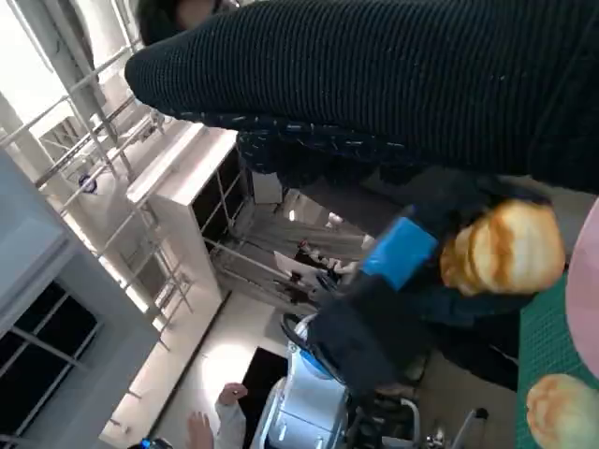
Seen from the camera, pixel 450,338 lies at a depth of 137 centimetres.
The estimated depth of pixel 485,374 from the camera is 138 centimetres.
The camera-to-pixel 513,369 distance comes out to 135 centimetres.
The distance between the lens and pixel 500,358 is 135 centimetres.
